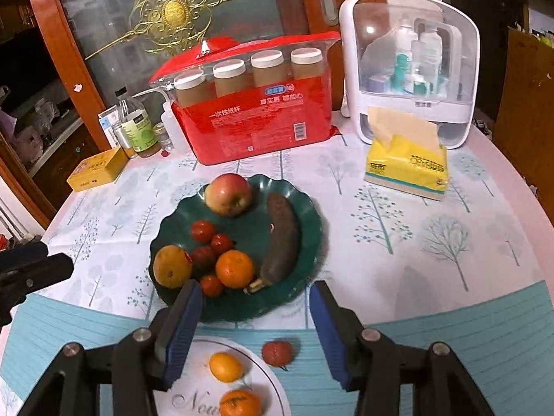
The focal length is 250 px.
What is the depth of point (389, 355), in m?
0.063
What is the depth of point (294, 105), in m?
0.407
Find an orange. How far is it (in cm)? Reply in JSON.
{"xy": [234, 268], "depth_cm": 28.3}
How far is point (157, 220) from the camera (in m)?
0.433
